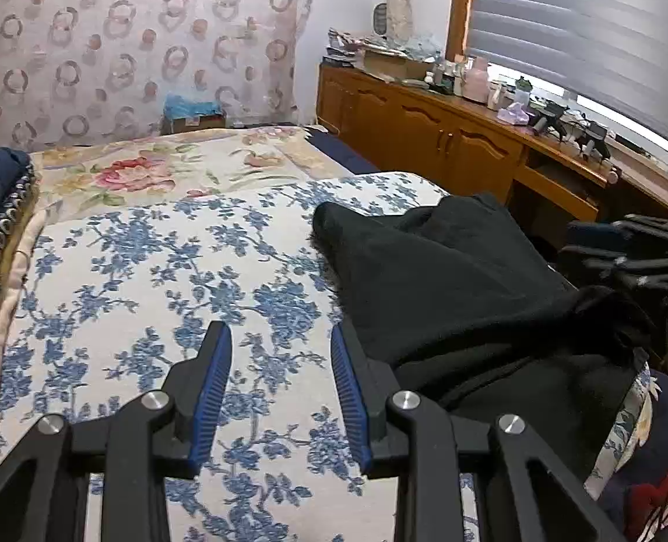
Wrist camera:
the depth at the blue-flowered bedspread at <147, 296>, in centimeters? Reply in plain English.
The blue-flowered bedspread at <147, 296> has a depth from the camera of 26.2 centimeters.

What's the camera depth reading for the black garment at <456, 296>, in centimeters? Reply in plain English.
In camera coordinates, the black garment at <456, 296> has a depth of 26.5 centimeters.

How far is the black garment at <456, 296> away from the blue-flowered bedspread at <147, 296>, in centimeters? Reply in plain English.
The straight-line distance between the black garment at <456, 296> and the blue-flowered bedspread at <147, 296> is 24.4 centimeters.

